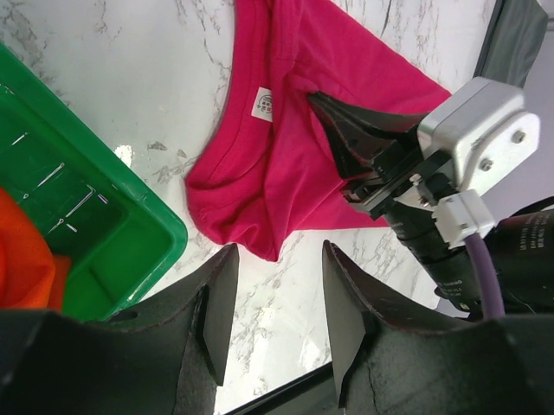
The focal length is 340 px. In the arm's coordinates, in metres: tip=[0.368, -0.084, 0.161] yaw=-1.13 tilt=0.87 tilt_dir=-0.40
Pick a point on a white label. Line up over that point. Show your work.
White label: pixel (262, 110)
Going straight down, the gripper lands at: (148, 183)
Error right in the image: about 0.103 m
Error up in the image: about 0.050 m
Image right, in the arm's axes = (cos(yaw), sin(yaw)) = (cos(-1.13), sin(-1.13)) = (0.427, -0.904)
Image up, in the arm's axes = (-sin(yaw), cos(yaw)) = (0.904, 0.427)
Move = error right * image right + error up * image up = 0.103 * (0.427, -0.904) + 0.050 * (0.904, 0.427) = (0.089, -0.072) m
Target = tip + move = (0.368, -0.084) + (0.089, -0.072) = (0.457, -0.156) m
Distance to move = sqrt(0.089^2 + (-0.072)^2) = 0.114 m
Lined up to begin with (within 0.02 m)? 0.114 >= 0.02, so no
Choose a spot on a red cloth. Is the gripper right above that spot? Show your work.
Red cloth: pixel (264, 181)
Going straight down, the gripper lands at: (148, 183)
Error right in the image: about 0.102 m
Error up in the image: about -0.015 m
Image right, in the arm's axes = (cos(yaw), sin(yaw)) = (cos(-1.13), sin(-1.13)) = (0.427, -0.904)
Image up, in the arm's axes = (-sin(yaw), cos(yaw)) = (0.904, 0.427)
Move = error right * image right + error up * image up = 0.102 * (0.427, -0.904) + (-0.015) * (0.904, 0.427) = (0.030, -0.099) m
Target = tip + move = (0.368, -0.084) + (0.030, -0.099) = (0.398, -0.183) m
Distance to move = sqrt(0.030^2 + (-0.099)^2) = 0.103 m
Lined up (within 0.02 m)? 0.103 >= 0.02, so no
